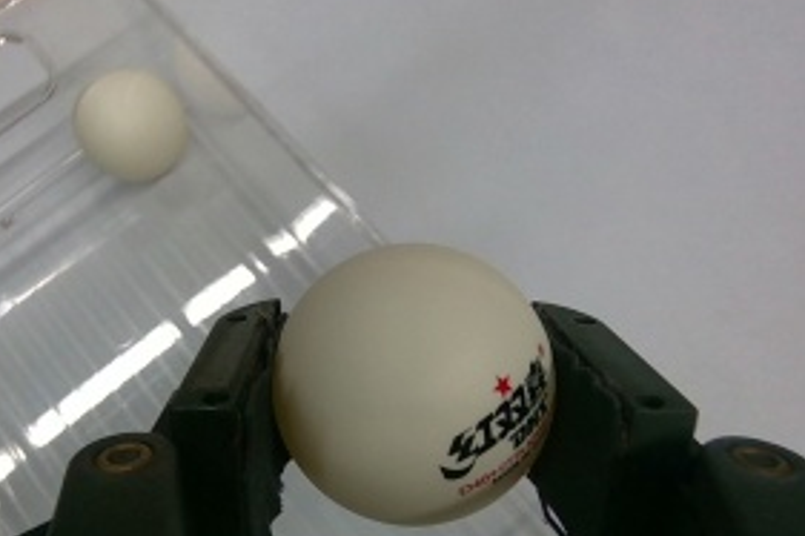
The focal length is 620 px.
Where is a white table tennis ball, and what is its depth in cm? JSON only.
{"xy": [411, 391], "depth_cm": 7.9}
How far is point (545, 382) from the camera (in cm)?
8.8
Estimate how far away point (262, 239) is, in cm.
24.9
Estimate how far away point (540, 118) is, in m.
0.26
